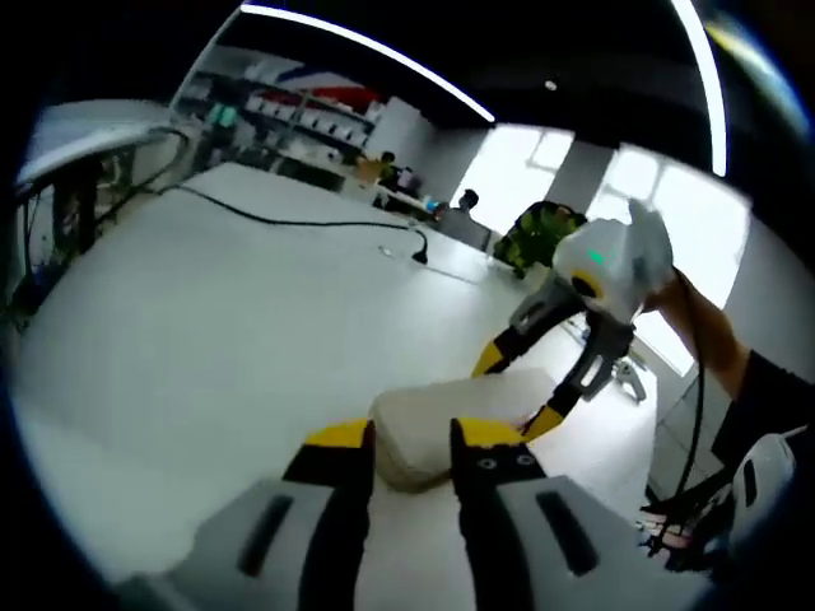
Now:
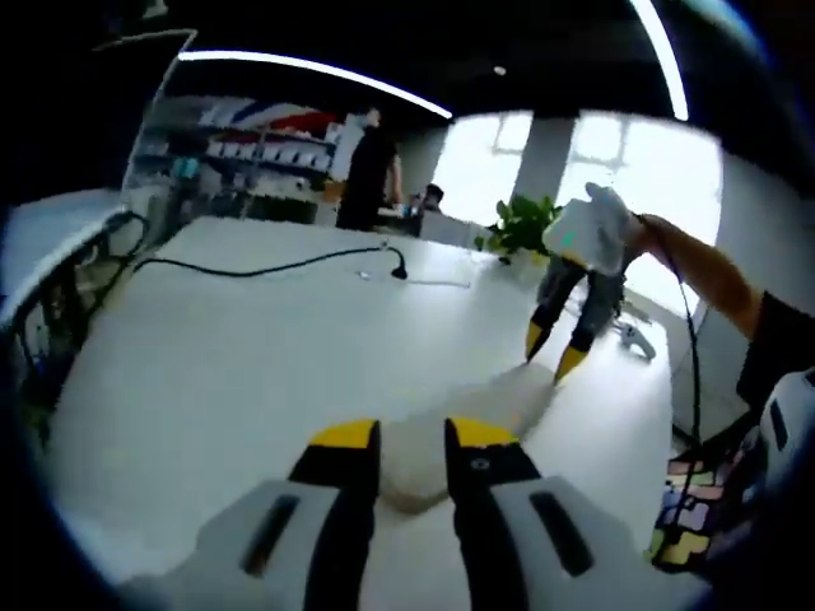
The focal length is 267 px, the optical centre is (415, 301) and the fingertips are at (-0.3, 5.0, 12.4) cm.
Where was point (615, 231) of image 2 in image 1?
[657, 263]
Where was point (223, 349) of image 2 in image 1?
[233, 284]
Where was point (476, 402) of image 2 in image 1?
[479, 396]
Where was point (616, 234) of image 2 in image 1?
[656, 267]
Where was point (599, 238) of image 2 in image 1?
[633, 266]
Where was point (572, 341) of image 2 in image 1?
[576, 365]
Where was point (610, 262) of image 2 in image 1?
[634, 299]
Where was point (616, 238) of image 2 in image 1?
[654, 272]
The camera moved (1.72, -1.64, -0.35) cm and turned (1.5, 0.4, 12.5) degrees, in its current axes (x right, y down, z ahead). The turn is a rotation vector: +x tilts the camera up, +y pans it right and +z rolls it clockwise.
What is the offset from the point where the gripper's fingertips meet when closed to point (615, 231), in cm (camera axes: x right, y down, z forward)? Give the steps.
Match in image 1: (657, 263)
Lens distortion: too large to triangulate
Depth ≈ 15.8 cm
Right of the camera ≈ 15.5 cm
Down from the camera ≈ -5.4 cm
From the fingertips = (right, down, depth) - fingertips = (15.5, -5.4, 15.8) - (-0.3, 5.0, 12.4) = (15.8, -10.4, 3.4) cm
Between the fingers? no
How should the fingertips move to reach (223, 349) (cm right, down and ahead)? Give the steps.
Match in image 1: (233, 284)
Lens distortion: too large to triangulate
Depth ≈ 20.6 cm
Right of the camera ≈ -18.6 cm
Down from the camera ≈ 4.7 cm
From the fingertips = (right, down, depth) - fingertips = (-18.6, 4.7, 20.6) - (-0.3, 5.0, 12.4) = (-18.3, -0.3, 8.2) cm
Between the fingers? no
